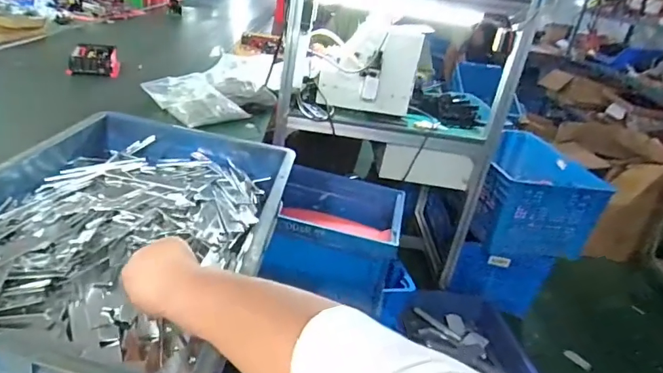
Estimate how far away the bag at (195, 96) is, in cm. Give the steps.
Edge pixels: (140, 84), (250, 117)
Real size ≈ 35.7 cm
Size in the image = √((250 − 140)² + (117 − 84)²) = 115 px
Focal length ≈ 460 px
Distance = focal length × real size / size in the image = 460 × 35.7 / 115 = 142.8 cm
